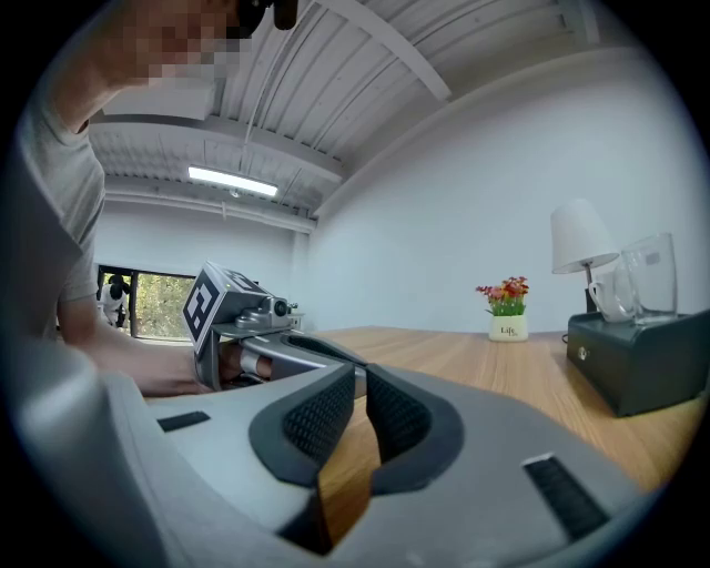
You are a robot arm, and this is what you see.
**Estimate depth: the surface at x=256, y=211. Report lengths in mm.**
Close to 2696 mm.

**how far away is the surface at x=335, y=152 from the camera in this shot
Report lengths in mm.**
It's roughly 2124 mm from the lens.

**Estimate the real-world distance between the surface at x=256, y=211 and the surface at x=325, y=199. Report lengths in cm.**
Looks like 132.1 cm.

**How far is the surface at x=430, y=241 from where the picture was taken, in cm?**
The surface at x=430, y=241 sits about 128.7 cm away.

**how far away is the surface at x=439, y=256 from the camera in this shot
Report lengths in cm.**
Somewhere near 121.8 cm.

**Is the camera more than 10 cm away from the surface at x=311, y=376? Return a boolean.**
False

